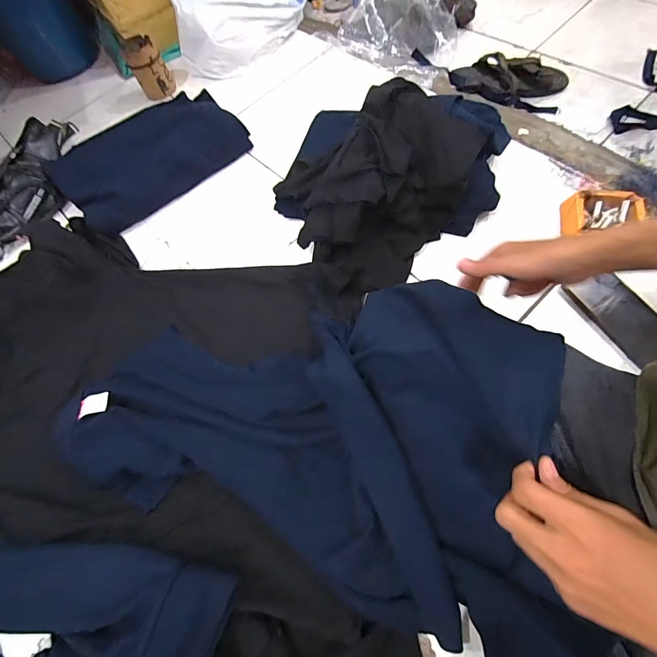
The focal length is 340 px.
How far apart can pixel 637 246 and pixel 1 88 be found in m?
1.606

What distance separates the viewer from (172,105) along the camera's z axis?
87.9cm

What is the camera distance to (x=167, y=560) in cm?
43.0

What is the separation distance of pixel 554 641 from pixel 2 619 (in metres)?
0.651

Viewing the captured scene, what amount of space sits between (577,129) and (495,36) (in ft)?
1.350

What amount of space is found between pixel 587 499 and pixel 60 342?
0.774m

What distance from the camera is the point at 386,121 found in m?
0.562

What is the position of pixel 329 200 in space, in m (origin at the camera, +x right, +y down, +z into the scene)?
(0.002, -0.213, 0.563)

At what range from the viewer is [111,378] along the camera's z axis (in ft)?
1.819

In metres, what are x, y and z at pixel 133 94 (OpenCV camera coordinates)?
(-0.555, -0.664, 0.965)

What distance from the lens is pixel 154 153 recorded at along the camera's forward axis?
83.1cm

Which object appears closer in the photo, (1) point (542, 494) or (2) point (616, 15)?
(1) point (542, 494)

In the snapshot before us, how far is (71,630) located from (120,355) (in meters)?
0.371

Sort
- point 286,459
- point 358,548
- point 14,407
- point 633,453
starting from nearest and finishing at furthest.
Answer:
1. point 633,453
2. point 358,548
3. point 286,459
4. point 14,407

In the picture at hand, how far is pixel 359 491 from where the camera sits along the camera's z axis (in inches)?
17.17

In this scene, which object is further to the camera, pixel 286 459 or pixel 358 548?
pixel 286 459

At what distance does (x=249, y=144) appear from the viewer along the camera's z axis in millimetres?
778

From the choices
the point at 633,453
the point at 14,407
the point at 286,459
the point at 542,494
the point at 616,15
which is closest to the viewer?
the point at 542,494

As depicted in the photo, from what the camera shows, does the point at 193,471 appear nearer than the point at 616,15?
Yes

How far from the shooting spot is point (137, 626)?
0.395 m

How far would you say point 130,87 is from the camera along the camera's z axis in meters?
0.967

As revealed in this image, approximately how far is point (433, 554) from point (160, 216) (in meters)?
0.805

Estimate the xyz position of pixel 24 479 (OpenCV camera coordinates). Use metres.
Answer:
(-0.470, 0.233, 0.524)
